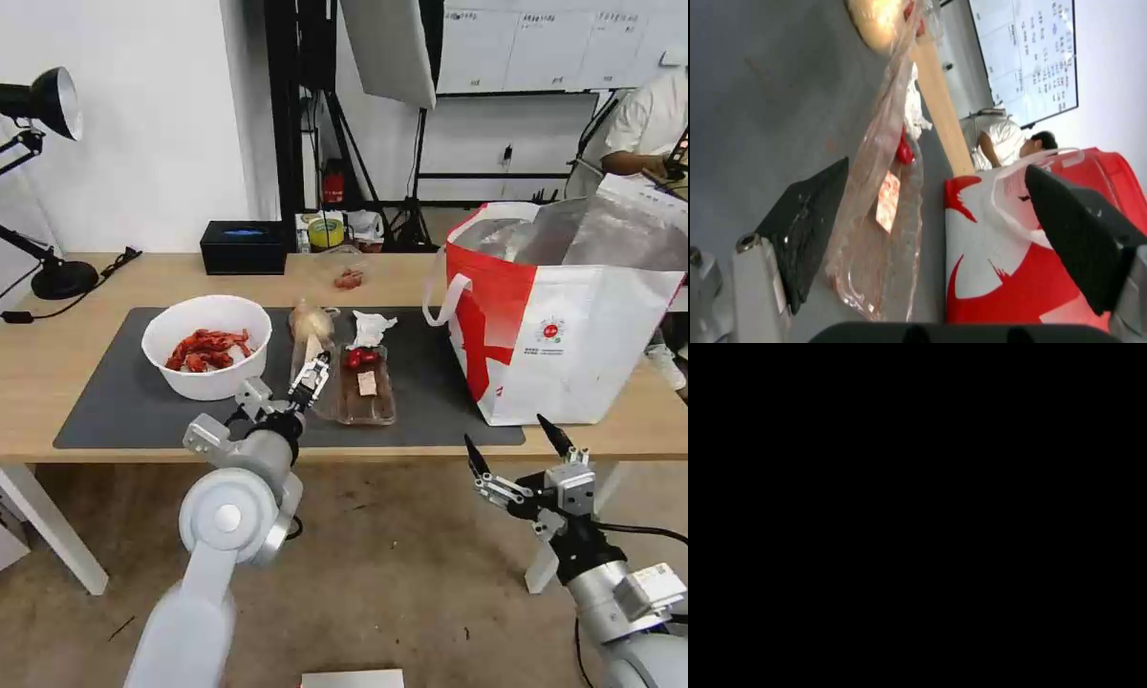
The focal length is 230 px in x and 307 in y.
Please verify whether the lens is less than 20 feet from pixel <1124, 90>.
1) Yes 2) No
1) Yes
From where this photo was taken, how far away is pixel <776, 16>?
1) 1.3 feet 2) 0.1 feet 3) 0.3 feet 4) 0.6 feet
4) 0.6 feet
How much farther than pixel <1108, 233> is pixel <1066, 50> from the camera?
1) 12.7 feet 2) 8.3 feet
2) 8.3 feet
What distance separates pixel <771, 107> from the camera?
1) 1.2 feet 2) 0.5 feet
2) 0.5 feet
